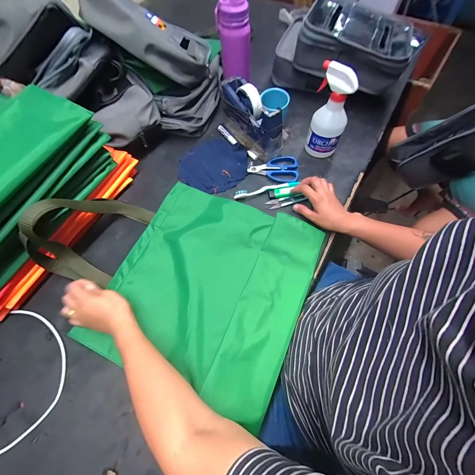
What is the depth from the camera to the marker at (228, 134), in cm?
61.1
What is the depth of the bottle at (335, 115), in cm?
50.5
